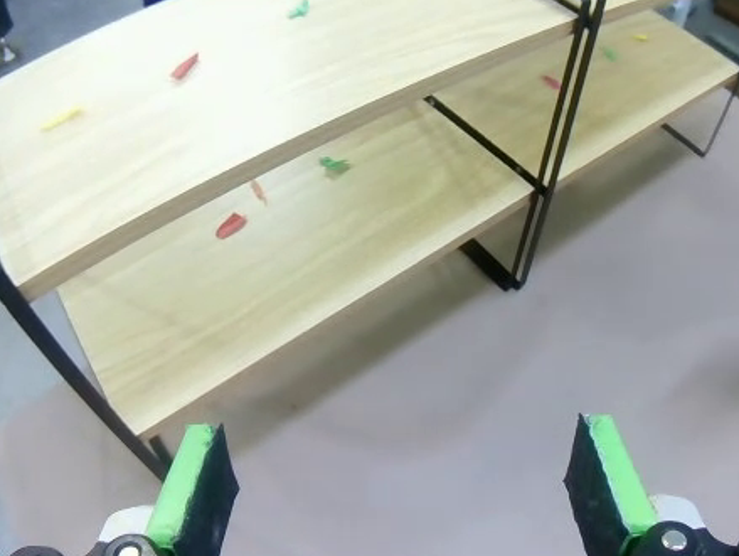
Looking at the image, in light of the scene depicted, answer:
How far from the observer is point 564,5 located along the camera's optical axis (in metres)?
0.395

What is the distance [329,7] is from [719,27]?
2.342 m

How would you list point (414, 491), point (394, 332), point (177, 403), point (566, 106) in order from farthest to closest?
point (394, 332) > point (414, 491) > point (566, 106) > point (177, 403)

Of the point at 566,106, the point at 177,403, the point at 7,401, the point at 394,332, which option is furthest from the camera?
the point at 7,401

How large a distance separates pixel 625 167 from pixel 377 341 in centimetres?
43.2

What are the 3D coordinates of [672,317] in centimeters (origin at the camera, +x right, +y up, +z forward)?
(34.6, -4.6, 63.9)

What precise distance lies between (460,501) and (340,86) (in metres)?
0.381

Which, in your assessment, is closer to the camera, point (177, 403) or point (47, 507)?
point (177, 403)

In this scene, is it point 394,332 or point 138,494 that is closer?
point 138,494

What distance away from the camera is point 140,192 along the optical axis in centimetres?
29.4

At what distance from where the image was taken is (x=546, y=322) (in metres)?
0.639

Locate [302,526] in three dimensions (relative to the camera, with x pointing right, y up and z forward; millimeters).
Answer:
(-62, -224, 519)

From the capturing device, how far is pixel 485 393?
59.2 cm

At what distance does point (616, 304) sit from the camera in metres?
0.651

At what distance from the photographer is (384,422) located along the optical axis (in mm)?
577

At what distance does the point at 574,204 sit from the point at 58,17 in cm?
289.4

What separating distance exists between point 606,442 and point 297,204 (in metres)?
0.434

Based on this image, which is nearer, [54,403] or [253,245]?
[253,245]

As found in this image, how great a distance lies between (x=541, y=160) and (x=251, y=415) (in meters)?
0.372

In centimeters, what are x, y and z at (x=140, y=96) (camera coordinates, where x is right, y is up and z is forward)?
(-13.8, 10.8, 33.9)

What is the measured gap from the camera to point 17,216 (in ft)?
0.940

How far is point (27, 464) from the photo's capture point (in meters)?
0.544

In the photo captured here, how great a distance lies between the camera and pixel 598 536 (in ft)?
0.353
